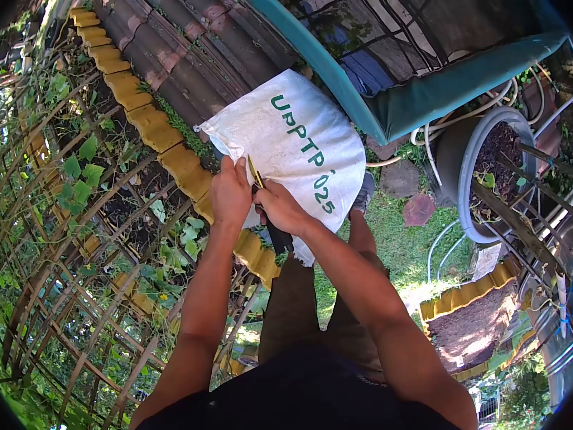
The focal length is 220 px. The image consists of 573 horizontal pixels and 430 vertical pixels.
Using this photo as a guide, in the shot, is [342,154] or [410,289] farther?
[410,289]

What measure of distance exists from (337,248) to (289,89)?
0.40m

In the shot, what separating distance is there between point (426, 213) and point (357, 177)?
1.996ft

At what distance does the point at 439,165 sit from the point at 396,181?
0.23 meters

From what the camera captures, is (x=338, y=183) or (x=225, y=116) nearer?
(x=225, y=116)

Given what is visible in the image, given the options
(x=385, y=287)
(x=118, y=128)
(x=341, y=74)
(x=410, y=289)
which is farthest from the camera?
(x=410, y=289)

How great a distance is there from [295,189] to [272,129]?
15.6 cm

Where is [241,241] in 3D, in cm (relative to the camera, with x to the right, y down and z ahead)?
(-25.4, 14.8, 120.9)

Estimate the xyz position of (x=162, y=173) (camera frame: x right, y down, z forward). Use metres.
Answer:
(-0.699, -0.234, 1.085)

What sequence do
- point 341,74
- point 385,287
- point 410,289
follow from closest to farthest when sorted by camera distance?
point 385,287
point 341,74
point 410,289

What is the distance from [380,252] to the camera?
1236 millimetres

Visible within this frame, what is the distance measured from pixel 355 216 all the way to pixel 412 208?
340mm

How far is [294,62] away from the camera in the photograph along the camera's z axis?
72.5cm

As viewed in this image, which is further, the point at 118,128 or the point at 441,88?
the point at 118,128

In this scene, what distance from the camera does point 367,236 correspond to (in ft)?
2.76

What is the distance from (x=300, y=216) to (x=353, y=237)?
0.53m

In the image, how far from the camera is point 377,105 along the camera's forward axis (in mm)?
523

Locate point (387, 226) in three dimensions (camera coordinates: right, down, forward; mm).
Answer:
(561, 67, 1133)

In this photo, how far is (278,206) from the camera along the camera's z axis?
0.37 metres

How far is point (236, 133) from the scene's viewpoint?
0.39m

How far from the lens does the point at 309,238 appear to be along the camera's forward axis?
37.0 cm

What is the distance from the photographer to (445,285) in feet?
4.25

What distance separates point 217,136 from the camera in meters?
0.40
